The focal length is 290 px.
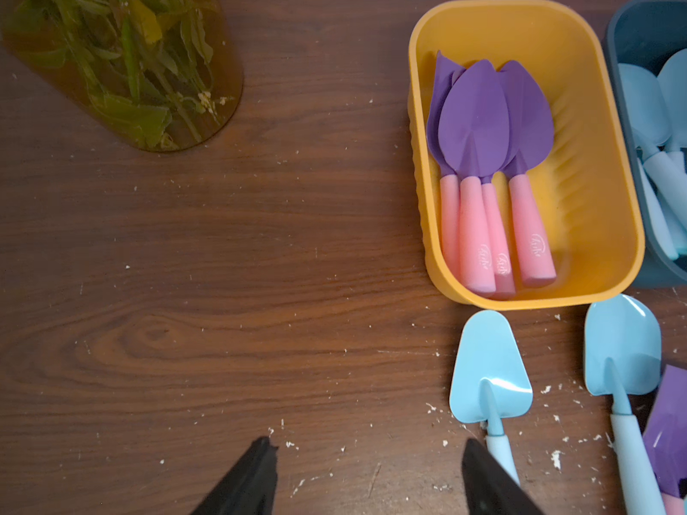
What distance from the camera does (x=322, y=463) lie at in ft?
0.78

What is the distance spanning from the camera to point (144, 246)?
0.28m

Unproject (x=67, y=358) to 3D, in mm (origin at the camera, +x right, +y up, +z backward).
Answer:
(-235, -81, -260)

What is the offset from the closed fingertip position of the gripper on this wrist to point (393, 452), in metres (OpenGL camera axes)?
(0.036, -0.103, -0.146)

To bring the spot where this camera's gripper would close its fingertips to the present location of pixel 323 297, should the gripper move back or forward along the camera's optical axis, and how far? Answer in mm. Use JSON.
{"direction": "forward", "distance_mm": 174}

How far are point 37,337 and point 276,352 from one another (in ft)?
0.67

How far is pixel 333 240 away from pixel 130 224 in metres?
0.19

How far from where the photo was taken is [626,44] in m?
0.27

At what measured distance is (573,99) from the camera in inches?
10.21

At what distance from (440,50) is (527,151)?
0.395ft

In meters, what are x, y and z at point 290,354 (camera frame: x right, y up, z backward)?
(-0.046, -0.082, -0.257)

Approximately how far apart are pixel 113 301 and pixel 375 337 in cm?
23.5

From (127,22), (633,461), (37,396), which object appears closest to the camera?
(127,22)

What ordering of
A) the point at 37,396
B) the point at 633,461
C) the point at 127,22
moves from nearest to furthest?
the point at 127,22
the point at 633,461
the point at 37,396

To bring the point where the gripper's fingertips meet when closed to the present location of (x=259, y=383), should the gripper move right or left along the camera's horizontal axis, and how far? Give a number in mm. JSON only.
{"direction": "left", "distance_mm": 79}

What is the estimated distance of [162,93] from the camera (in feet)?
0.82

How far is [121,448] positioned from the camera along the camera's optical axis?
24.4cm

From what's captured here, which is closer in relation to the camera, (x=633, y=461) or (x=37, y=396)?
(x=633, y=461)

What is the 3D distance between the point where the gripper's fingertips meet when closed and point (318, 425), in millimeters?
174

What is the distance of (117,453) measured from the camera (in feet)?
0.80

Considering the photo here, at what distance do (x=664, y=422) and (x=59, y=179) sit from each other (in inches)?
23.23

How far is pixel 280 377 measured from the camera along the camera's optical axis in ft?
0.83

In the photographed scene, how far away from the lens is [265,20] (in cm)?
32.9

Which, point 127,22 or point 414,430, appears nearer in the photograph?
point 127,22

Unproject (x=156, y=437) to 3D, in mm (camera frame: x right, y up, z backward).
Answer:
(-154, -141, -245)

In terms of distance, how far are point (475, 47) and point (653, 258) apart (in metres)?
0.23

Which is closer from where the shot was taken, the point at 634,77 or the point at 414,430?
the point at 414,430
